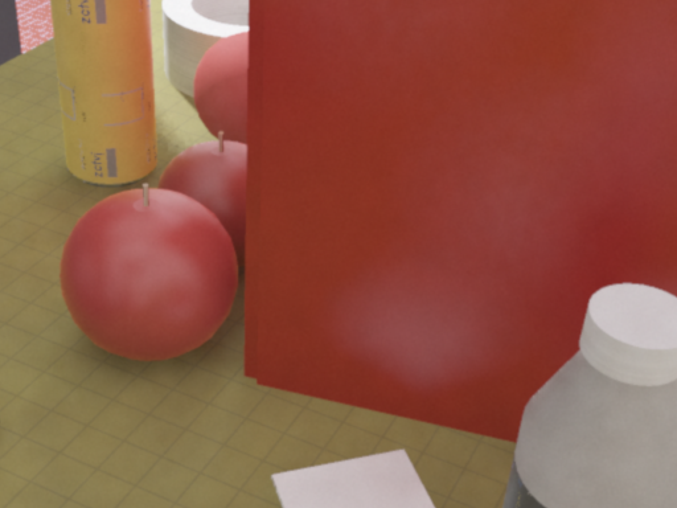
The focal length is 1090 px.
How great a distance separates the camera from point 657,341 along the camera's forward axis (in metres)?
0.29

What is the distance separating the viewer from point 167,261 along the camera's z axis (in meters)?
0.46

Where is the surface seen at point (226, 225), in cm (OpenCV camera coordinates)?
(-5.5, -1.4, 53.0)

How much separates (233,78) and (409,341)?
0.776 ft

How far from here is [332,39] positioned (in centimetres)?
39.4

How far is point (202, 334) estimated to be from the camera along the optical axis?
48.2 centimetres

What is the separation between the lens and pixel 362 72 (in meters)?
0.40

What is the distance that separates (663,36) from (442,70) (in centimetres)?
7.5

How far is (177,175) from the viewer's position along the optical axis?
53.7 cm

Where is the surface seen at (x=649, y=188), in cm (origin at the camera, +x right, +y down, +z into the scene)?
(11.2, -2.3, 39.3)

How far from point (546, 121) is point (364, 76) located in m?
0.07

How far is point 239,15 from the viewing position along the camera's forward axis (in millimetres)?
786

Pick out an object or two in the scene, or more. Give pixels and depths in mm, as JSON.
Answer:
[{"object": "bottle", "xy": [595, 492], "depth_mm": 310}, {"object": "can", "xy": [103, 54], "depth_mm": 579}]

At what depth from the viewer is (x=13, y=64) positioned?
756mm
